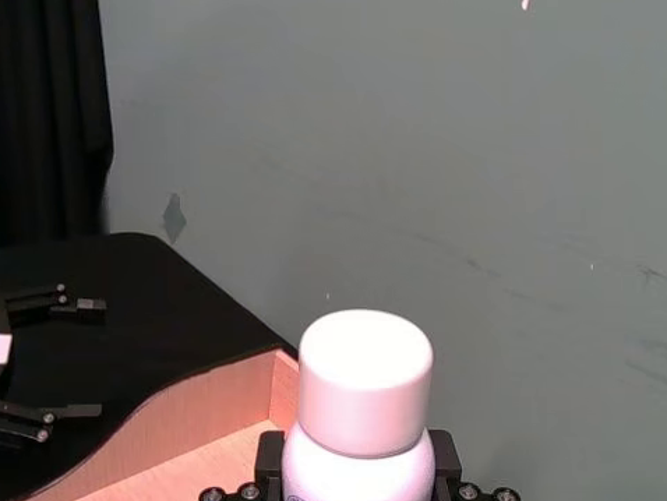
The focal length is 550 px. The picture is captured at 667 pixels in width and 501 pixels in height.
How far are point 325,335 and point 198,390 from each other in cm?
20.3

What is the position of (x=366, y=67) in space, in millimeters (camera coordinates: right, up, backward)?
(28, 156, -477)

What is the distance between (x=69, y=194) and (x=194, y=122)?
0.350 m

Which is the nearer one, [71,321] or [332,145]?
[71,321]

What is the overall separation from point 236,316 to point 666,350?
0.461 m

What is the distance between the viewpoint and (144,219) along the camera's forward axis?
891 millimetres

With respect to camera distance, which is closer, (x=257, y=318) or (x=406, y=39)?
(x=406, y=39)

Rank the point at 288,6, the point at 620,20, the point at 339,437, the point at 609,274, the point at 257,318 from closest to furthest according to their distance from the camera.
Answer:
the point at 339,437, the point at 620,20, the point at 609,274, the point at 288,6, the point at 257,318

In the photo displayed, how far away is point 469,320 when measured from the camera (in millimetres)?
433

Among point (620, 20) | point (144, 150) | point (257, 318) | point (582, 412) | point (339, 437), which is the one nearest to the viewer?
point (339, 437)

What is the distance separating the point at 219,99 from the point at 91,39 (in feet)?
1.187

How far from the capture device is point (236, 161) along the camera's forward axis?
65.7cm

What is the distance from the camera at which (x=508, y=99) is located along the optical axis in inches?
15.03

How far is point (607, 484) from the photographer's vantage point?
0.364 meters

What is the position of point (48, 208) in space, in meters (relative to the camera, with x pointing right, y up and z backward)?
(-0.477, 0.070, -0.915)

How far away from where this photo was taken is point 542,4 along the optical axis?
35.4 centimetres

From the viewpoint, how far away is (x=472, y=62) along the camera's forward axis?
0.398m

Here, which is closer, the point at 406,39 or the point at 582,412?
the point at 582,412

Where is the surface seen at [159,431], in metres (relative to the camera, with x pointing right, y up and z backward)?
(-0.099, -0.103, -0.306)

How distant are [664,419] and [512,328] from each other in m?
0.112

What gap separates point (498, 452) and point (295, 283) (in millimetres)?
277

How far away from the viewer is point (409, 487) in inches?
5.14

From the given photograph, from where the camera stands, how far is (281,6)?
0.550 m
